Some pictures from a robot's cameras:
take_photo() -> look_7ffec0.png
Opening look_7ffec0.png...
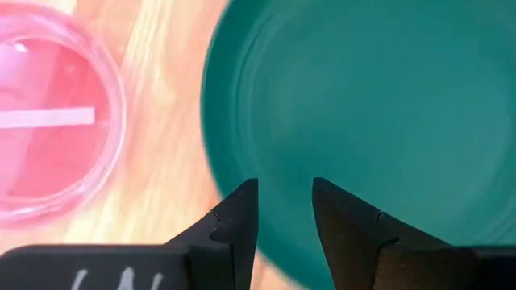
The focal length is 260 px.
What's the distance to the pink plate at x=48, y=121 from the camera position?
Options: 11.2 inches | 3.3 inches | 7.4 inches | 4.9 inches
7.4 inches
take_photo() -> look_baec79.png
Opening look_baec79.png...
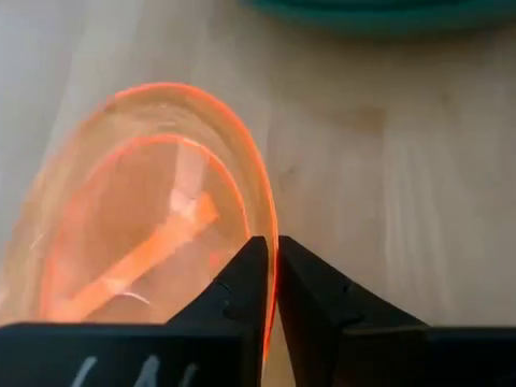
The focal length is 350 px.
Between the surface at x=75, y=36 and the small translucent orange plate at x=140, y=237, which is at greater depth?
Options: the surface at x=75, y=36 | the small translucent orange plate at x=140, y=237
the surface at x=75, y=36
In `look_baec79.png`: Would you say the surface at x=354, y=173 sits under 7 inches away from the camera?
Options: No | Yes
Yes
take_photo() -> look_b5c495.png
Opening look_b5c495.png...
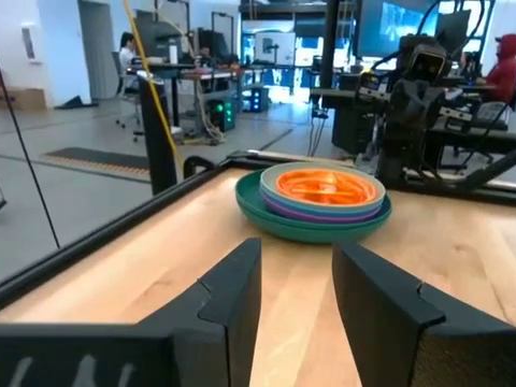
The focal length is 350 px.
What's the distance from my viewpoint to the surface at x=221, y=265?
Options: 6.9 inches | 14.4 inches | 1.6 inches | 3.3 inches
3.3 inches
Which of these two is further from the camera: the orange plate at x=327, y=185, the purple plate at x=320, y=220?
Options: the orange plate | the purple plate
the orange plate
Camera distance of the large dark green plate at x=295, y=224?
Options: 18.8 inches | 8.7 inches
18.8 inches
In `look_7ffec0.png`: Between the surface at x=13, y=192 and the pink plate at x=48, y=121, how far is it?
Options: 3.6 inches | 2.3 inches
2.3 inches
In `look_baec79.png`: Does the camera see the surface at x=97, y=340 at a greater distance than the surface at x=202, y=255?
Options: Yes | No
No
